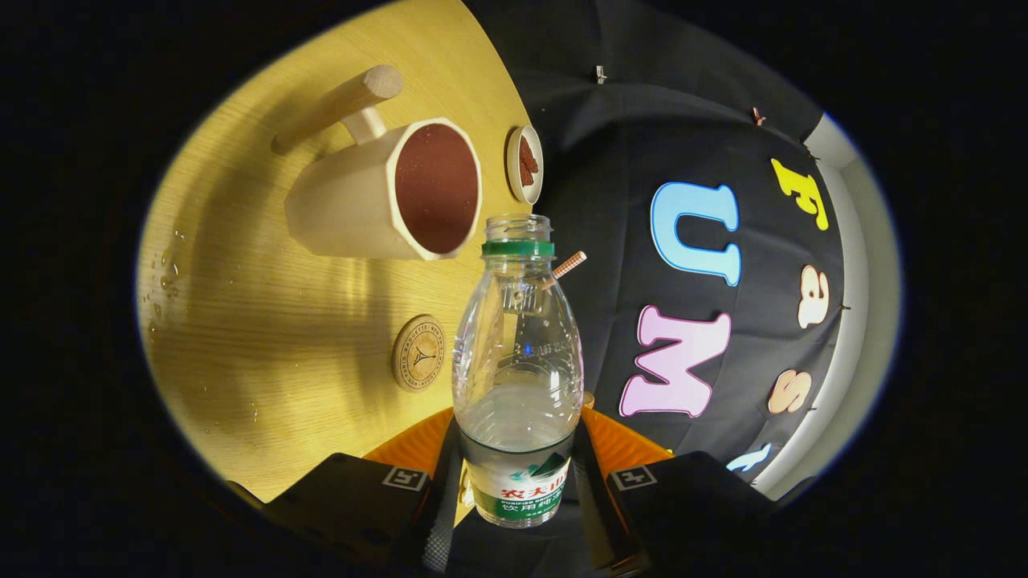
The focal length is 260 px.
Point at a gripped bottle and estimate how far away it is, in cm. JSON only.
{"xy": [518, 353], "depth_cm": 9.6}
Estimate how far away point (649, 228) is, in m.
0.64
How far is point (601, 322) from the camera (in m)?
0.66
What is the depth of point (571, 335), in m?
0.10
